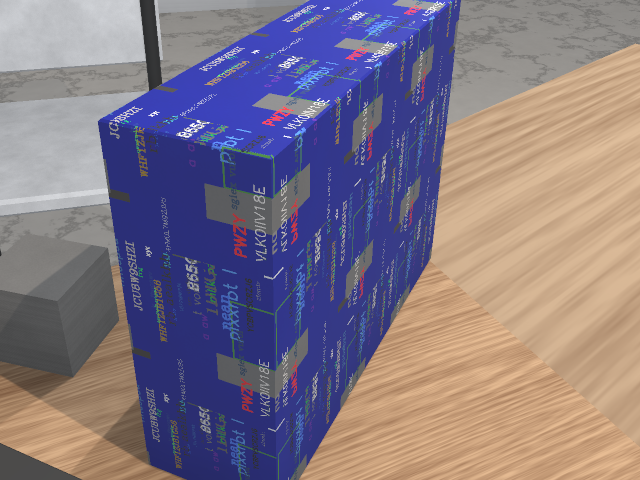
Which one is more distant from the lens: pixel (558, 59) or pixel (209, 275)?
Of the two, pixel (558, 59) and pixel (209, 275), the farther is pixel (558, 59).
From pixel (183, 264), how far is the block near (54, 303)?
The segment joining pixel (183, 264) and the block near (54, 303) has a length of 12 cm.
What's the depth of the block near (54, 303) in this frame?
The block near (54, 303) is at a depth of 35 cm.
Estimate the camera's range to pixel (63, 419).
The camera is separated from pixel (63, 419) by 35 cm.
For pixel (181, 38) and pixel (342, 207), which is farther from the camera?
Between pixel (342, 207) and pixel (181, 38), the one that lies farther from the camera is pixel (181, 38).
